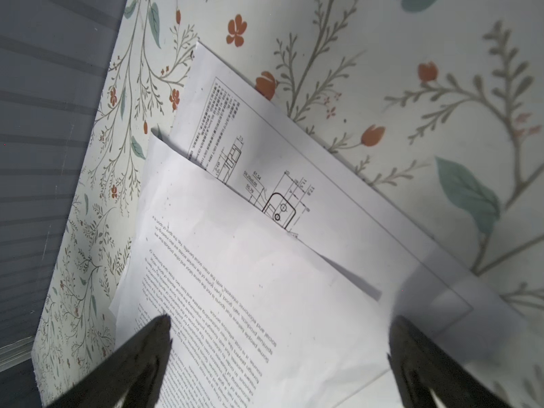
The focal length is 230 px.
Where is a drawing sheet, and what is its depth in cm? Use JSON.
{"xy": [234, 133], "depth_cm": 14.4}
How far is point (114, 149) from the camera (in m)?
0.24
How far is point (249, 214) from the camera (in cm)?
14.2
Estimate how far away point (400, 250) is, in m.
0.10
